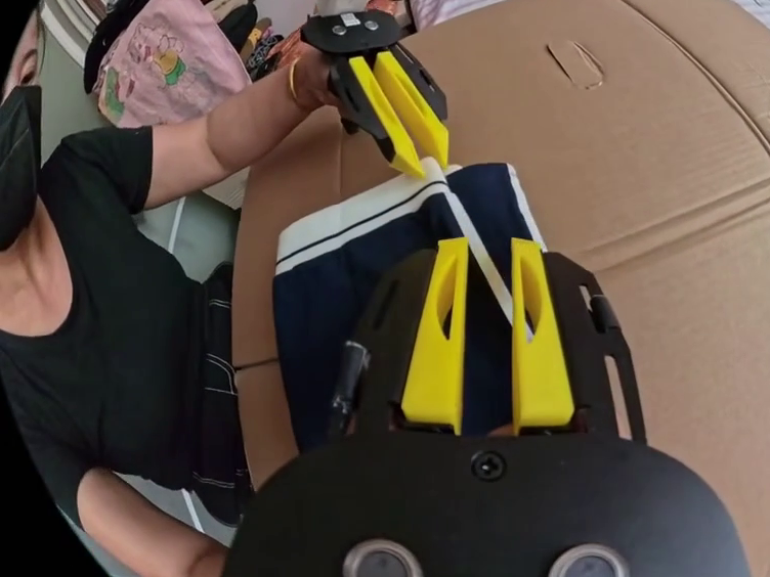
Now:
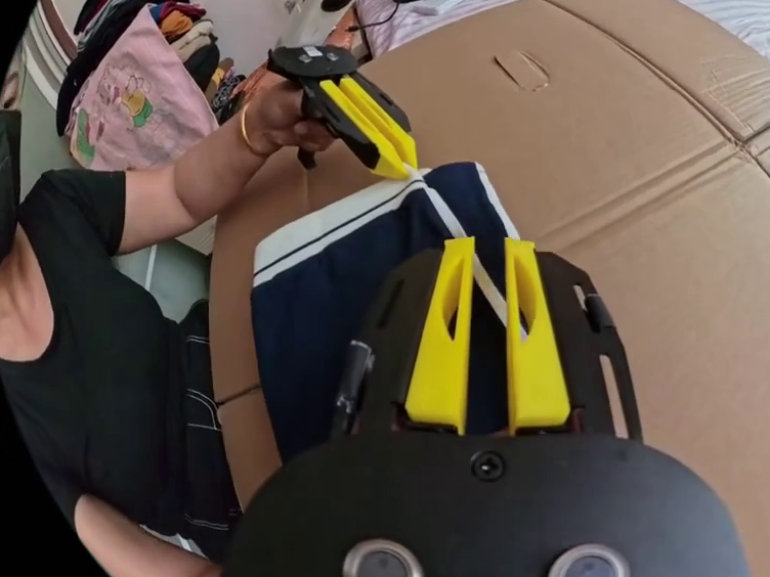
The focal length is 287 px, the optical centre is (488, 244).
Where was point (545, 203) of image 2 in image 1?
[587, 217]
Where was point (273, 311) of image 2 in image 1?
[293, 299]
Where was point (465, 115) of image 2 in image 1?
[510, 106]
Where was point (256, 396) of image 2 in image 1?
[274, 369]
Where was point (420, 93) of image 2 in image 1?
[463, 76]
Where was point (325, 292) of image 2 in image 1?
[347, 284]
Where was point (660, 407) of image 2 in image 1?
[668, 445]
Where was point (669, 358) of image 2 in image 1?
[686, 399]
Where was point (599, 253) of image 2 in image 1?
[636, 280]
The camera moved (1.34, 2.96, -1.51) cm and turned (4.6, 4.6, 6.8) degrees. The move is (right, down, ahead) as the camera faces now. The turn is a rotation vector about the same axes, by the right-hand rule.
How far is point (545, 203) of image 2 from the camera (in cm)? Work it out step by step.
Same point in image 1: (587, 217)
Lens distortion: small
With the camera's turn undone = (587, 217) rotated by (-4.6, -4.6, -6.8) degrees = (559, 231)
Disparity in y = 231 - 203 = 28 px
Pixels from centre = 231 - 244 = -13 px
Depth = (focal length * move down - pixels from centre * move ahead) / disparity = (287 * 2.96 - (-13) * (-1.51)) / 28 = (849.52 - 19.63) / 28 = 829.89 / 28 = 29.6 cm
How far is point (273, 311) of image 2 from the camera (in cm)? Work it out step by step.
Same point in image 1: (293, 299)
Lens distortion: too large to triangulate
Depth by eye ~ 26.9 cm
